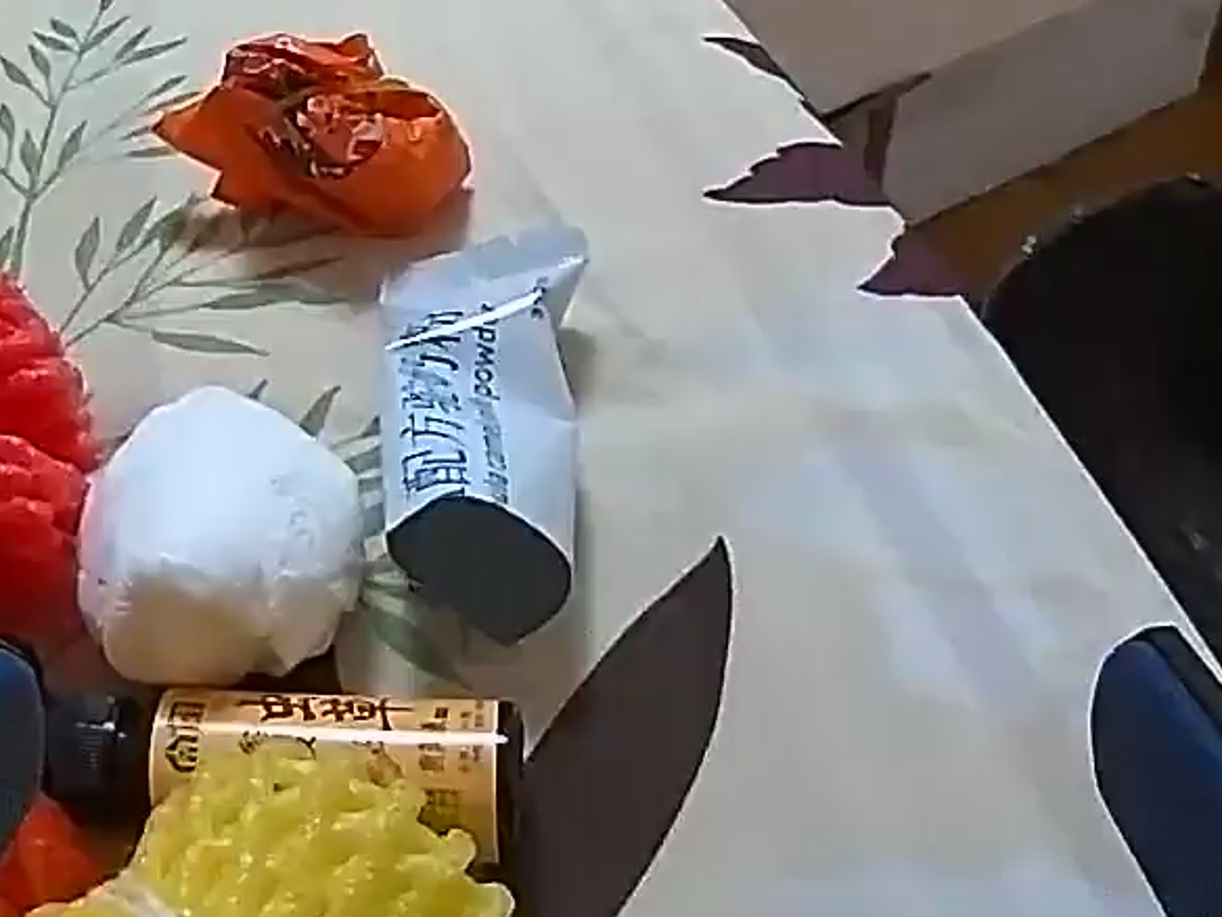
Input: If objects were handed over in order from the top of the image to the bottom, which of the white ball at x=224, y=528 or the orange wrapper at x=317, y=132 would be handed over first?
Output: the orange wrapper
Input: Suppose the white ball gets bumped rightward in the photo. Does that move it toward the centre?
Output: yes
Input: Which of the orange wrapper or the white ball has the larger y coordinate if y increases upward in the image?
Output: the orange wrapper
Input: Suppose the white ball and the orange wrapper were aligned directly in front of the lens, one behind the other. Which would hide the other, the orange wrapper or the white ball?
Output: the white ball
